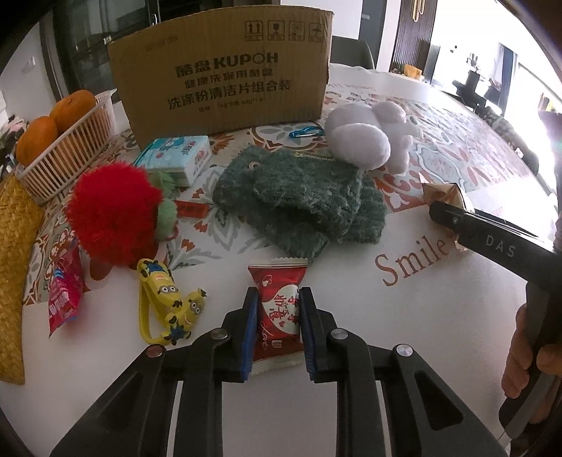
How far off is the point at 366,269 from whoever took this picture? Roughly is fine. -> 14 centimeters.
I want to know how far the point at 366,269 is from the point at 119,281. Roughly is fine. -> 18 centimeters.
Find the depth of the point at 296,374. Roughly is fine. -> 10 centimeters.
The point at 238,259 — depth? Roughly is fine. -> 14 centimeters.
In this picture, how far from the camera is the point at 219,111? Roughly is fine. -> 20 centimeters.
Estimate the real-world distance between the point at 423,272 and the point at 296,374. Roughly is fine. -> 12 centimeters.
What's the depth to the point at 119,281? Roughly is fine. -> 13 centimeters.
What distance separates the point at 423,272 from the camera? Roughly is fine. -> 14 centimeters.
